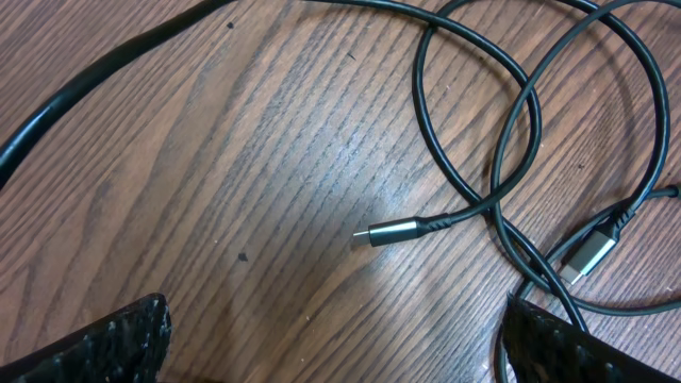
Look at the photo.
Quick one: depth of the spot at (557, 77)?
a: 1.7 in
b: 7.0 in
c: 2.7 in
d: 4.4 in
b: 7.0 in
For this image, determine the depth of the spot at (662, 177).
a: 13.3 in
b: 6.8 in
b: 6.8 in
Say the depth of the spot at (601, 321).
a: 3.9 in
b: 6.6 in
b: 6.6 in
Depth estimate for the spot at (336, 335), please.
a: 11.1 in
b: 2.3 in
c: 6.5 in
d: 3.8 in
c: 6.5 in
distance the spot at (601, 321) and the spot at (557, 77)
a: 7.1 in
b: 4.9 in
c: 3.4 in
b: 4.9 in
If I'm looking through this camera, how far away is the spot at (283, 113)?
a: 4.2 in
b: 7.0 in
b: 7.0 in
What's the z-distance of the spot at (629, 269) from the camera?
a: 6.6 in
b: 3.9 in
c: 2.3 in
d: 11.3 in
a: 6.6 in
